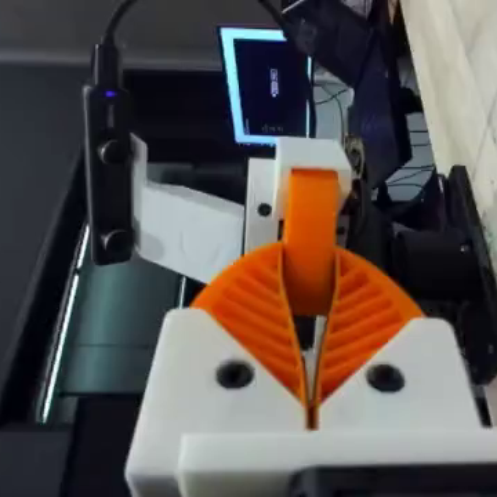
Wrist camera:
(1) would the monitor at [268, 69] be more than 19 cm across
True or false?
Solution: true
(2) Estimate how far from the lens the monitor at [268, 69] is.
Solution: 219.7 cm
